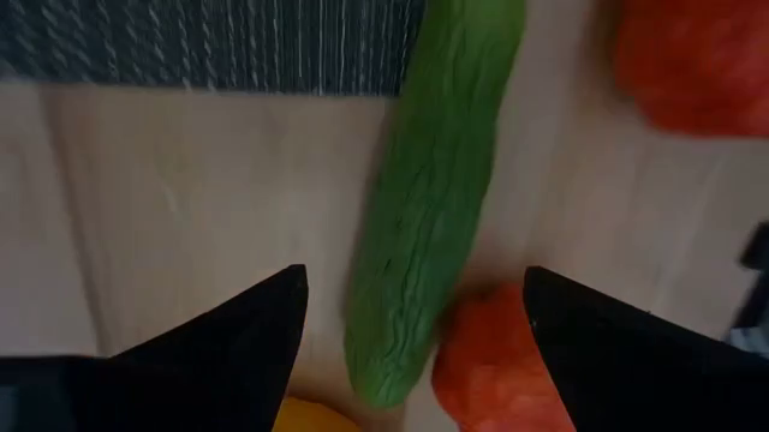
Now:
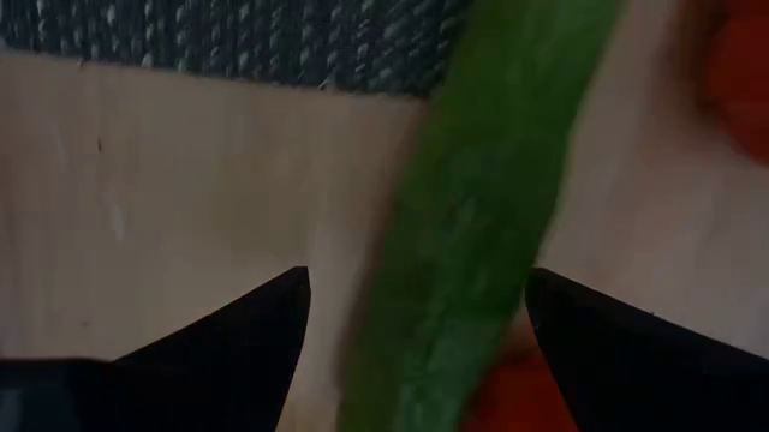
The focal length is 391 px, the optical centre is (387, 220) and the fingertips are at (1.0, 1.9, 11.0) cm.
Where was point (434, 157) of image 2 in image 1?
[402, 140]
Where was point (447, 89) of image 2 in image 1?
[409, 88]
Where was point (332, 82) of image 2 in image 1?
[322, 88]
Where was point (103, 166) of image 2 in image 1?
[160, 168]
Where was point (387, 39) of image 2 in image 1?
[363, 52]
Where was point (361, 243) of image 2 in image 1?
[354, 207]
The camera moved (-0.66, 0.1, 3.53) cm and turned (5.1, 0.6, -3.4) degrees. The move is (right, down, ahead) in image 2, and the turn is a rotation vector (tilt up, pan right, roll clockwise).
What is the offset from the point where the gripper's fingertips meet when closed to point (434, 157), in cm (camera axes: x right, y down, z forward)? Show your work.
In image 1: (402, 140)
Lens distortion: small
Without the rotation = (402, 140) rotated by (-5.1, -0.6, 3.4) degrees = (401, 177)
Disparity in x = 401 - 434 = -33 px
Pixels from centre = 401 - 387 = 14 px
Depth = (focal length × move right - pixels from centre × move ahead) / disparity = (391 × (-0.66) - 14 × 3.53) / (-33) = (-258.06 - 49.42) / (-33) = -307.48 / (-33) = 9.3 cm
Right of the camera = (x - centre x) × depth / focal length = (434 - 387) × 9.3 / 391 = 1.1 cm
Down from the camera = (y - centre y) × depth / focal length = (157 - 220) × 9.3 / 391 = -1.5 cm
Offset = (right, down, depth) - fingertips = (1.1, -1.5, 9.3) - (1.0, 1.9, 11.0) = (0.1, -3.4, -1.7) cm
Is that point where the fingertips would close? no
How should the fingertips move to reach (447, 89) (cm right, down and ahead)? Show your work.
In image 1: (409, 88)
Lens distortion: small
Without the rotation = (409, 88) rotated by (-5.1, -0.6, 3.4) degrees = (411, 127)
Disparity in y = 127 - 89 = 38 px
Pixels from centre = 127 - 220 = -93 px
Depth = (focal length × move down - pixels from centre × move ahead) / disparity = (391 × 0.1 - (-93) × 3.53) / 38 = (39.1 - (-328.29)) / 38 = 367.39 / 38 = 9.7 cm
Right of the camera = (x - centre x) × depth / focal length = (447 - 387) × 9.7 / 391 = 1.5 cm
Down from the camera = (y - centre y) × depth / focal length = (89 - 220) × 9.7 / 391 = -3.2 cm
Offset = (right, down, depth) - fingertips = (1.5, -3.2, 9.7) - (1.0, 1.9, 11.0) = (0.5, -5.1, -1.3) cm
Is that point where the fingertips would close? no
